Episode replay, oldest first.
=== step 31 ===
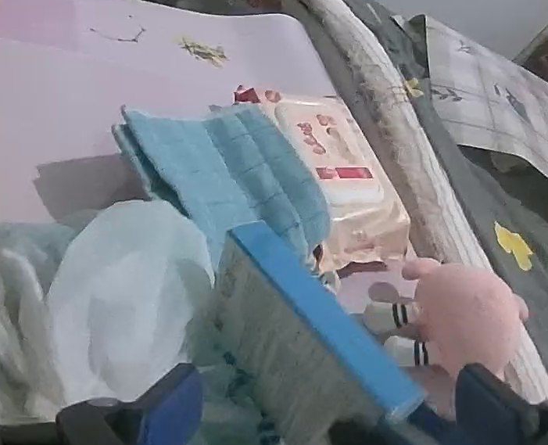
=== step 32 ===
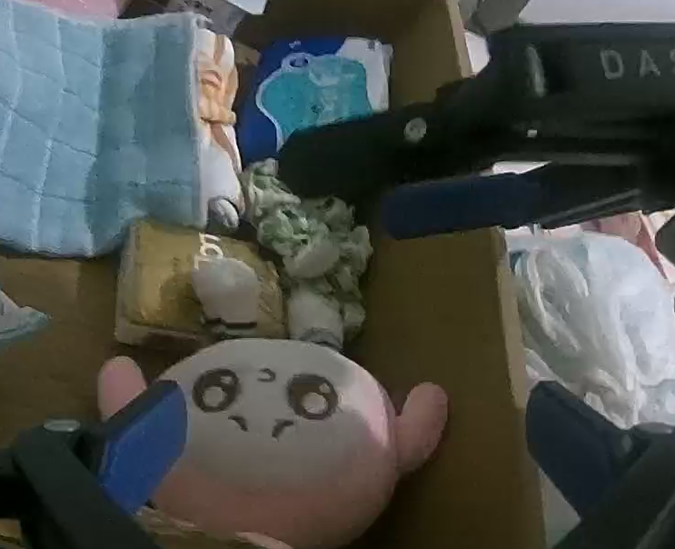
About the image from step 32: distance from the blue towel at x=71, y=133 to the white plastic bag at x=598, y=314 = 26cm
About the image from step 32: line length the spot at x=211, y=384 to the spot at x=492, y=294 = 11cm
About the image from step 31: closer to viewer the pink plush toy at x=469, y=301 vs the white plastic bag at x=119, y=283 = The white plastic bag
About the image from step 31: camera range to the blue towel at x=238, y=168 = 43cm
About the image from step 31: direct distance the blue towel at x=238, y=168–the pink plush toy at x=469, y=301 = 20cm
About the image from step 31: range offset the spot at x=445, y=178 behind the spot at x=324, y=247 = 13cm
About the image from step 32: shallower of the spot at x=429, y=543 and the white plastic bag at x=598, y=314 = The spot at x=429, y=543
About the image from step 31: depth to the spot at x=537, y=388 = 47cm
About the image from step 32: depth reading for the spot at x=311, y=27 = 44cm
